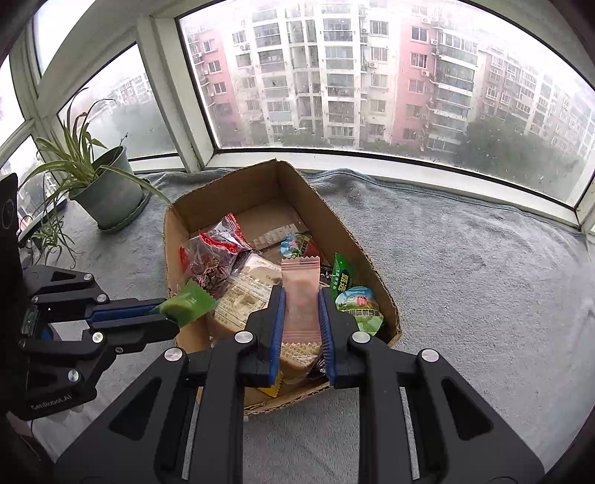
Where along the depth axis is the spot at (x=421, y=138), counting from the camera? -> ~295 millimetres
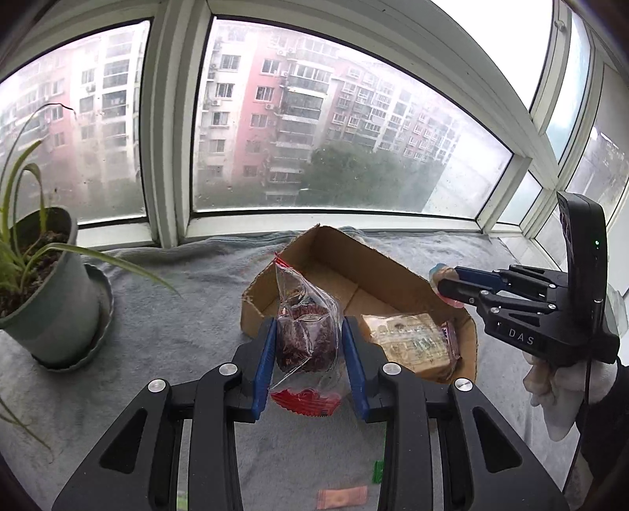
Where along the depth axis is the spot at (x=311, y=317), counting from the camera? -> ~114 millimetres
